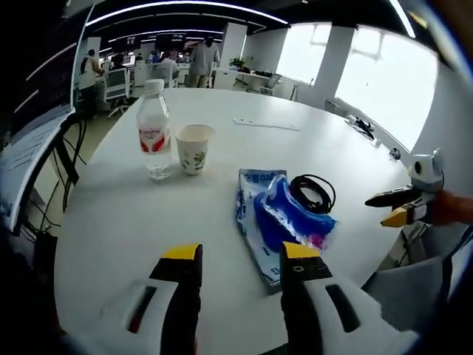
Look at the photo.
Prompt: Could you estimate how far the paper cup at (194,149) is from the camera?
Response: around 0.245 m

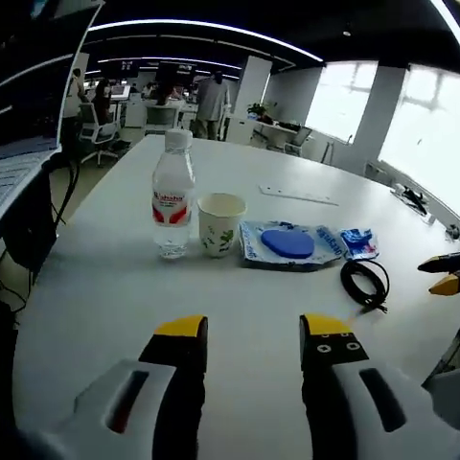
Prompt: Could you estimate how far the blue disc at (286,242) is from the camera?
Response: around 0.363 m

